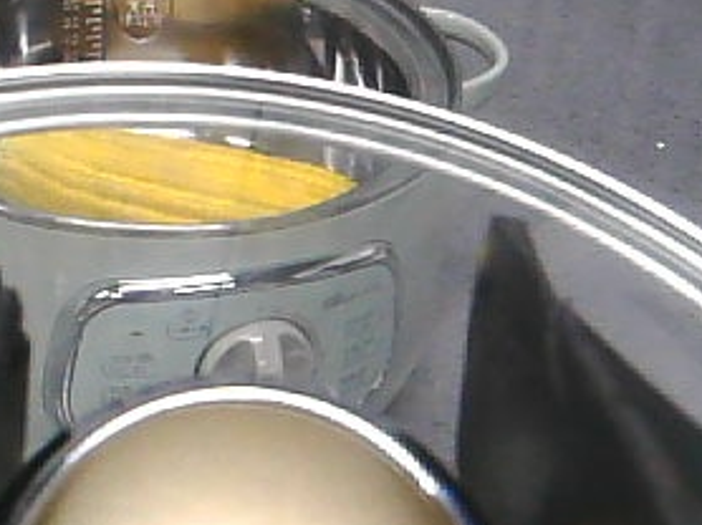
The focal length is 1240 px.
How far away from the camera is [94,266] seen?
14.76 inches

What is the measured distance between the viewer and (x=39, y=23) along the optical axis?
52.5 centimetres

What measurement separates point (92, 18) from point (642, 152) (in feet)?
1.08

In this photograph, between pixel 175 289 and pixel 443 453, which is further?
pixel 175 289

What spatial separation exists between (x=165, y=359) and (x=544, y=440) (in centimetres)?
28.9

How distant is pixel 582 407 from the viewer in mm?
102

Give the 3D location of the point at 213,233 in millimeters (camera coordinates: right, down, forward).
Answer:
(-43, -9, 389)

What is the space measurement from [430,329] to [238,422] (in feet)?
1.18

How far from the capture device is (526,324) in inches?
4.54

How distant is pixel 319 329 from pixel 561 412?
307mm

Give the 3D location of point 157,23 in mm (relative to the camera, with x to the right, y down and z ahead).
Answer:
(-88, -108, 553)

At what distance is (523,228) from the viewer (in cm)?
12.6

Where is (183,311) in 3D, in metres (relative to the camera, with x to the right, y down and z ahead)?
(-0.052, 0.015, 0.385)

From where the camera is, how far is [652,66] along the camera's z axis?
798mm

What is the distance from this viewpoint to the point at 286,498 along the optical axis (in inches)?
4.06

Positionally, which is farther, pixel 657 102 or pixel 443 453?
pixel 657 102

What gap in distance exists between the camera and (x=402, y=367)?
18.10 inches

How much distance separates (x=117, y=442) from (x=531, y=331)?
38 mm

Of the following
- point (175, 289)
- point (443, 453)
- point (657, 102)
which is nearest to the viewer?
point (443, 453)

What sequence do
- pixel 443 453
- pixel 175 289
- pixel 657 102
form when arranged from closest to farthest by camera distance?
pixel 443 453 < pixel 175 289 < pixel 657 102

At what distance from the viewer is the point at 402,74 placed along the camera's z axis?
19.07 inches

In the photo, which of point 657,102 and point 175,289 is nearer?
point 175,289

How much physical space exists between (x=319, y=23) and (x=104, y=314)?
0.20m
